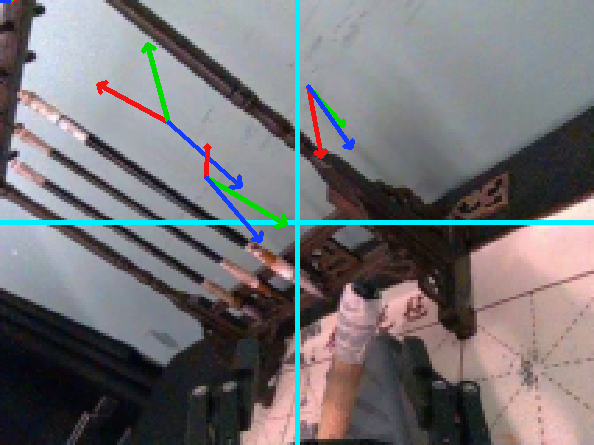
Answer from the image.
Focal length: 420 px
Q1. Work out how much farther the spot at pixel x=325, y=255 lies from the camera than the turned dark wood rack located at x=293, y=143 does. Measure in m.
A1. ~0.070 metres

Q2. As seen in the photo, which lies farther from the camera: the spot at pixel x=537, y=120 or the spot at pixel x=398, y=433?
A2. the spot at pixel x=537, y=120

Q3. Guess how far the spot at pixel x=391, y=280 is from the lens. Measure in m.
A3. ~0.381 metres

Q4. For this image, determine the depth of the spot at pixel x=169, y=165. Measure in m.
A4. ~0.480 metres

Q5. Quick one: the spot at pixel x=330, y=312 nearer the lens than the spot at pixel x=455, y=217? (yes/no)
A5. no

